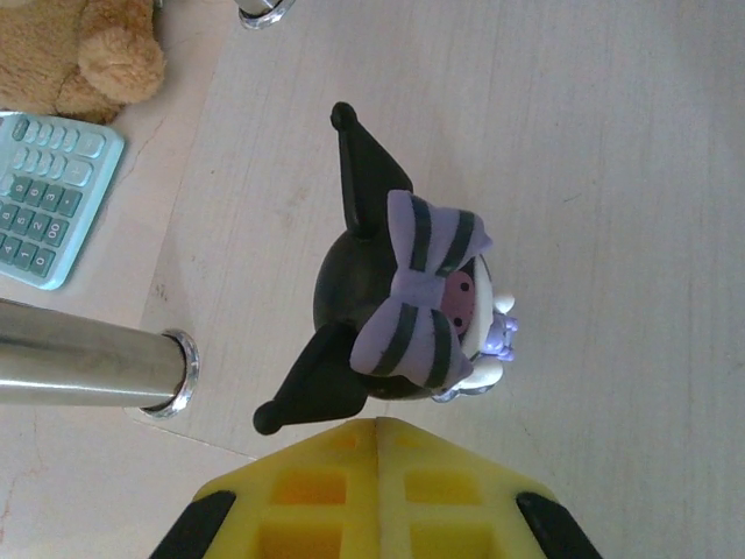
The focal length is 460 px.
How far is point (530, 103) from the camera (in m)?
0.131
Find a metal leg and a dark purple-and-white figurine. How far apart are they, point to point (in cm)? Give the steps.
Metal leg: pixel (61, 360), depth ≈ 11.9 cm
Dark purple-and-white figurine: pixel (412, 323), depth ≈ 7.0 cm
Difference in the image plane ≈ 8.9 cm
Depth difference = 11.9 − 7.0 = 4.9 cm
Distance = √(difference in the image plane² + depth difference²) = √(8.9² + 4.9²) = 10.2 cm
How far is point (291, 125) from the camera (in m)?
0.168
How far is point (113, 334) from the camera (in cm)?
13.5
